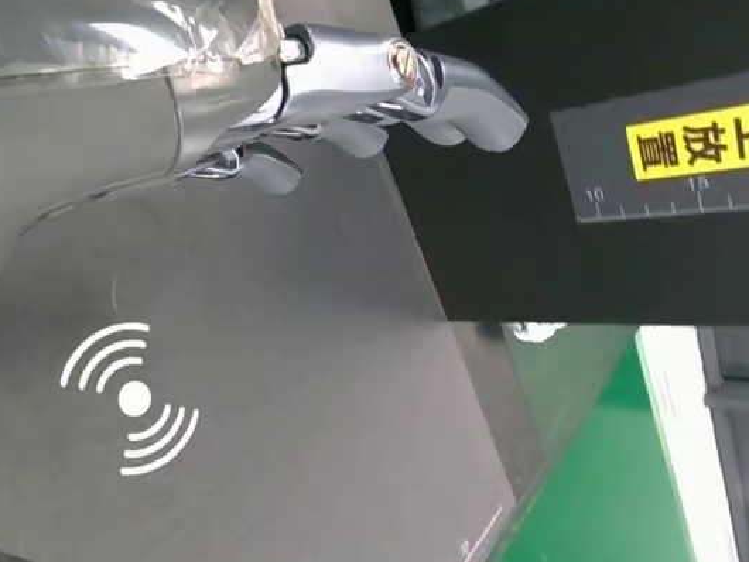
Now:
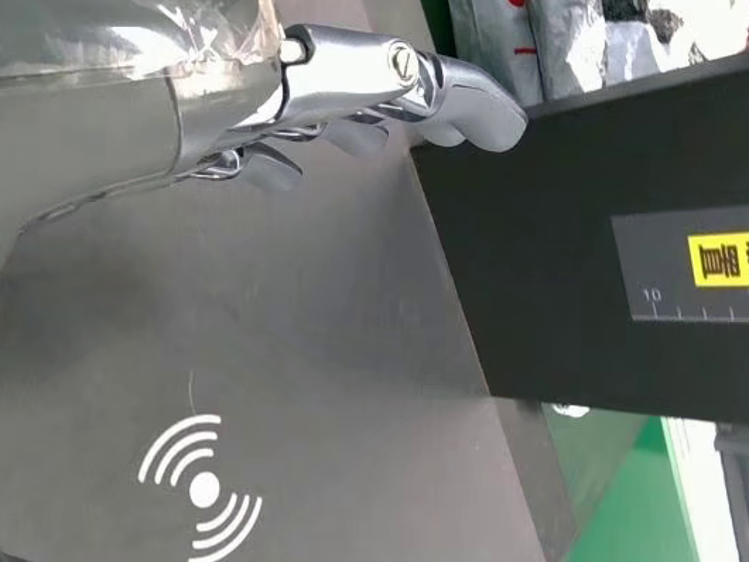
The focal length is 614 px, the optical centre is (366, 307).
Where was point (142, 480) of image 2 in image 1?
[64, 385]
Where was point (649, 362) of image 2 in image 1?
[596, 267]
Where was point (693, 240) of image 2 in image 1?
[631, 131]
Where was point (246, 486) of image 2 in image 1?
[181, 399]
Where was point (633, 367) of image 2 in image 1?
[581, 275]
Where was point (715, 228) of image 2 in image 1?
[652, 114]
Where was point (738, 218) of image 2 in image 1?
[674, 100]
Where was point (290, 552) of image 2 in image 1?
[233, 468]
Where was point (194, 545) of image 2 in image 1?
[126, 454]
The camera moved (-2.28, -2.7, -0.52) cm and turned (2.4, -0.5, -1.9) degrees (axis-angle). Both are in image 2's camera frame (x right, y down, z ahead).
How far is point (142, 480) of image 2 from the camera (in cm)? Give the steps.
In image 1: (64, 385)
Lens distortion: small
With the camera's turn undone = (64, 385) rotated by (-2.4, 0.5, 1.9) degrees = (66, 401)
Shift in y = 401 - 480 = -79 px
Pixels from centre = 401 - 307 = 94 px
Depth = (focal length * move down - pixels from centre * move ahead) / shift = (614 * (-2.7) - 94 * (-0.52)) / (-79) = (-1657.8 - (-48.88)) / (-79) = -1608.92 / (-79) = 20.4 cm
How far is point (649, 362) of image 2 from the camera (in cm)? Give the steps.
In image 1: (596, 267)
Lens distortion: small
With the camera's turn undone = (596, 267) rotated by (-2.4, 0.5, 1.9) degrees = (603, 300)
Shift in y = 300 - 362 = -62 px
Pixels from centre = 300 - 307 = -7 px
Depth = (focal length * move down - pixels from centre * move ahead) / shift = (614 * (-2.7) - (-7) * (-0.52)) / (-62) = (-1657.8 - 3.64) / (-62) = -1661.44 / (-62) = 26.8 cm
